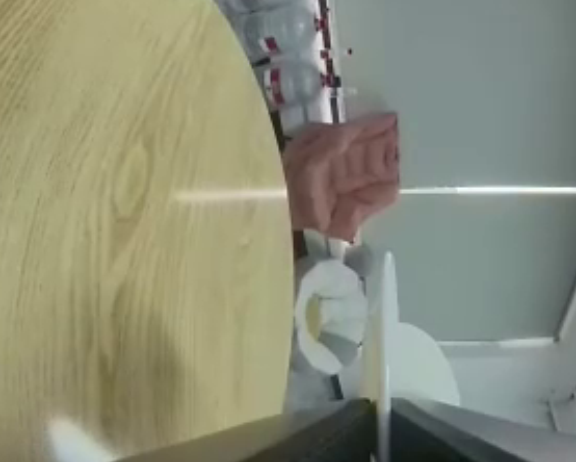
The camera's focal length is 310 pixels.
The surface at (283, 227) has a depth from the camera of 0.5 metres.
The surface at (427, 148) has a depth from the camera of 1.9 metres.
The surface at (306, 279) has a depth from the camera of 2.0 metres.
